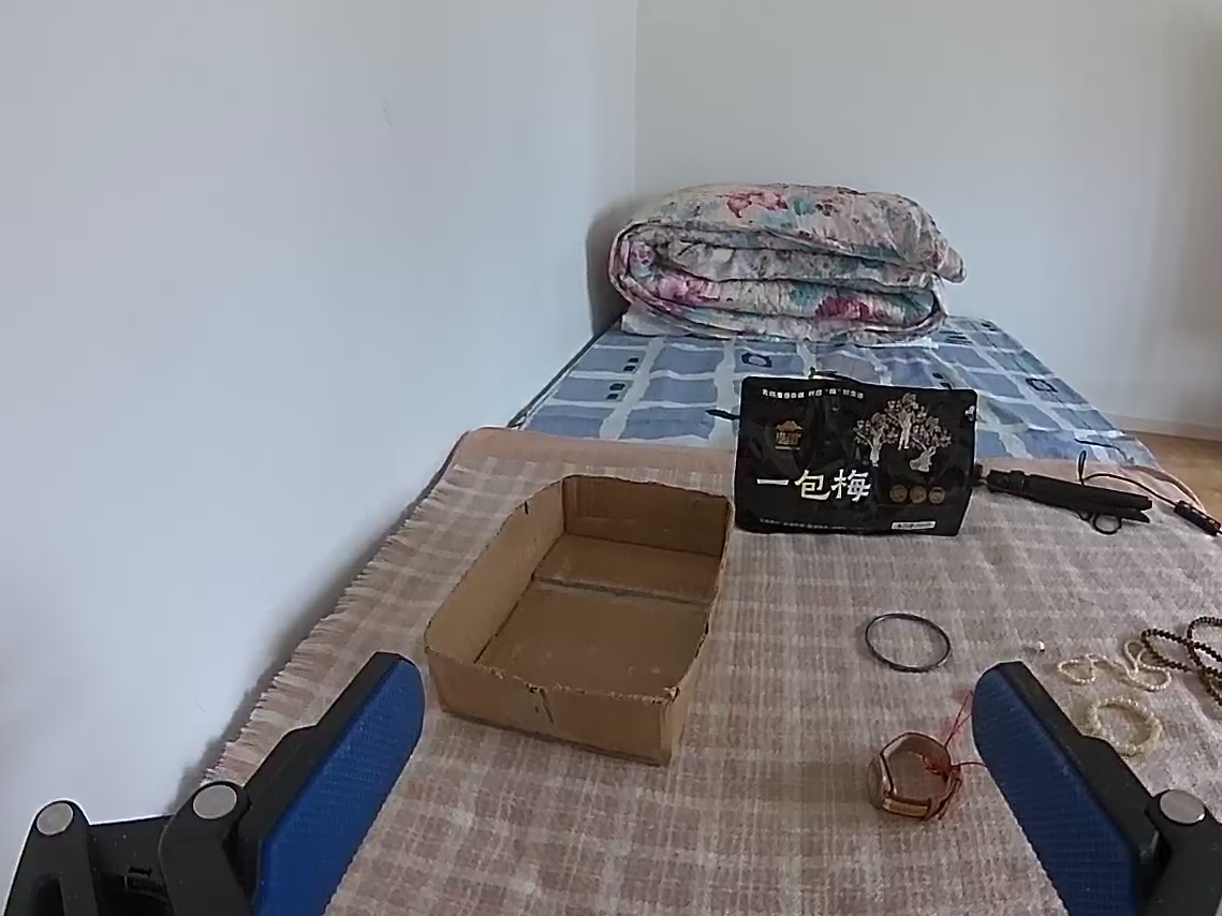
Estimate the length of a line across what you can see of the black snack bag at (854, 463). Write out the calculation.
True span ≈ 14.6 cm
Edge pixels: (853, 532), (856, 382)
Span in pixels = sqrt((856 - 853)^2 + (532 - 382)^2) = 150 px
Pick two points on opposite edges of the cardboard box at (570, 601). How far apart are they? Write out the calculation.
True span ≈ 18.7 cm
Edge pixels: (465, 576), (706, 634)
Span in pixels = sqrt((706 - 465)^2 + (634 - 576)^2) = 248 px
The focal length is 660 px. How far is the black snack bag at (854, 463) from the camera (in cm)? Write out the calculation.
Distance from the camera = focal length * true span / span in pixels = 660 * 14.6 / 150 = 64.2 cm
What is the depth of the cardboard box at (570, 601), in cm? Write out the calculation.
Distance from the camera = focal length * true span / span in pixels = 660 * 18.7 / 248 = 49.8 cm
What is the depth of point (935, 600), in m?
0.541
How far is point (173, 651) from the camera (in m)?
0.327
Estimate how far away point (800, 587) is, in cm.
56.3
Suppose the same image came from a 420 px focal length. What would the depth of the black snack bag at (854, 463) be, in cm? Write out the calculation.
Distance from the camera = focal length * true span / span in pixels = 420 * 14.6 / 150 = 40.9 cm
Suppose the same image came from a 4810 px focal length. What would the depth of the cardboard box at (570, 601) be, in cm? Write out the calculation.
Distance from the camera = focal length * true span / span in pixels = 4810 * 18.7 / 248 = 362.7 cm
